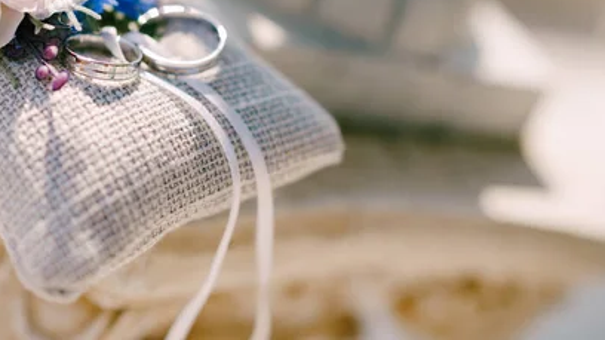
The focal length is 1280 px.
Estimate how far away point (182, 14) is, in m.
0.31
